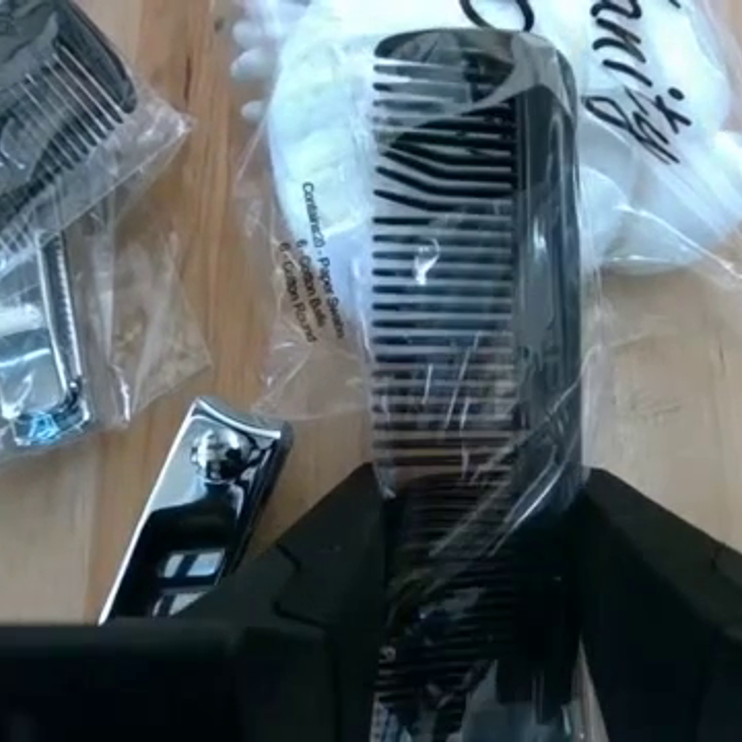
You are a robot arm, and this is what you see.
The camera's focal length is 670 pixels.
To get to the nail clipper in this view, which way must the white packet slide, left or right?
left
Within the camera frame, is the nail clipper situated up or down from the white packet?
down
